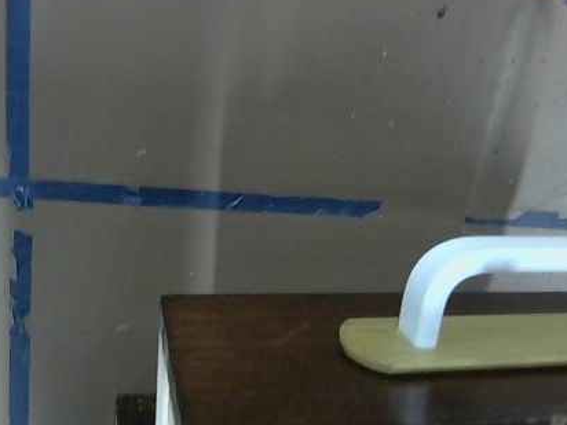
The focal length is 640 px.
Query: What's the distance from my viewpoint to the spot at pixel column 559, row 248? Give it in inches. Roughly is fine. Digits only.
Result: 10
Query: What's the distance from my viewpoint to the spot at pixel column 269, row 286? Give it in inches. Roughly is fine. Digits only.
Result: 14
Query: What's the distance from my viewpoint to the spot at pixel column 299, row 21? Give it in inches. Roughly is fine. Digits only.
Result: 12
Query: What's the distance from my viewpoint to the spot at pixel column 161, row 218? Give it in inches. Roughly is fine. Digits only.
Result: 13
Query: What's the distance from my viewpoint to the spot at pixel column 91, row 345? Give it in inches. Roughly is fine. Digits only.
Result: 13
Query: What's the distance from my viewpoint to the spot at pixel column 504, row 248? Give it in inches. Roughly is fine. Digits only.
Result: 9
